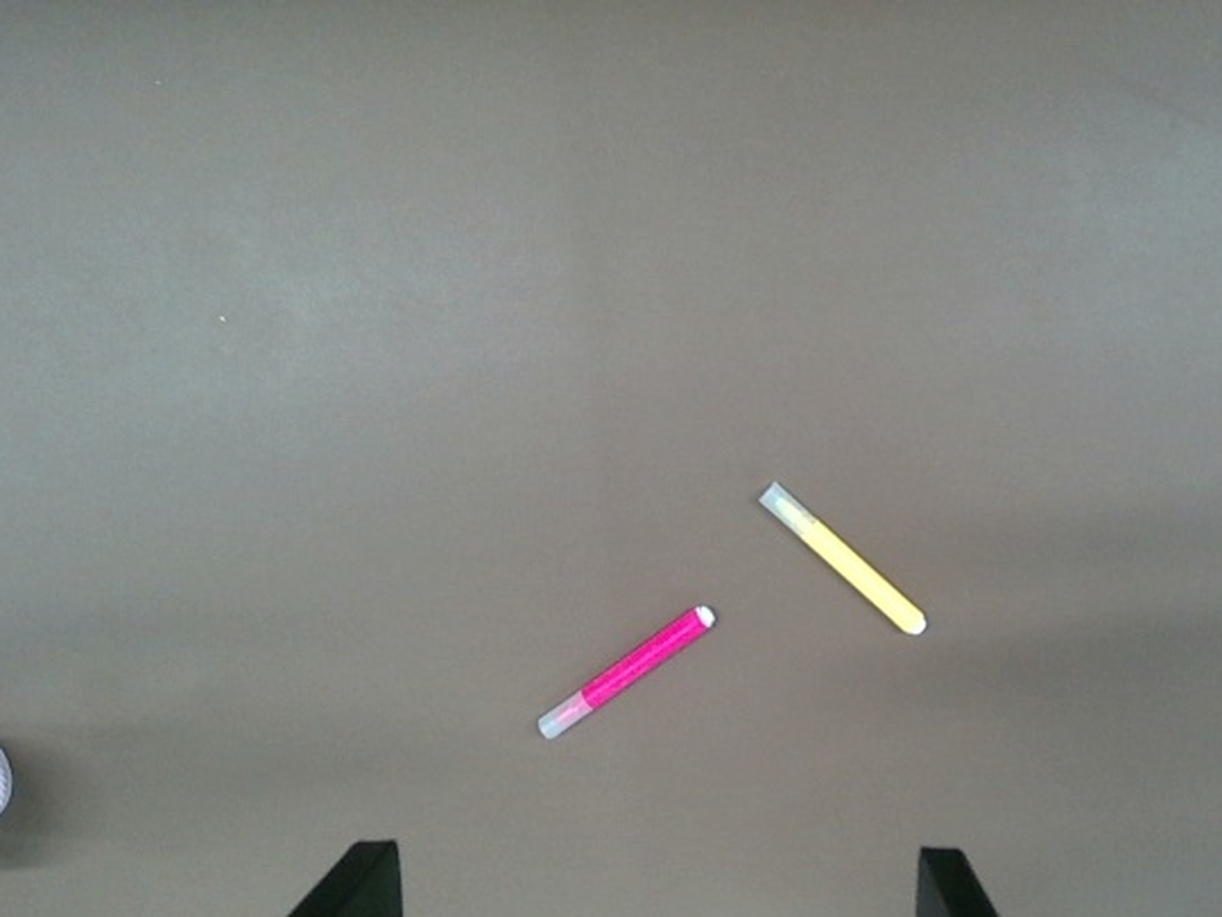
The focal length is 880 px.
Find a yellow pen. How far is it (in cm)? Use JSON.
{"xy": [777, 499], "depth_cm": 53.8}
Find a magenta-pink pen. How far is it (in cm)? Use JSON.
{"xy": [698, 621], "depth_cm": 55.6}
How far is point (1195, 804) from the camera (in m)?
0.589
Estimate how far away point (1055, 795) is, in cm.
58.8
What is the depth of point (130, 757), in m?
0.578
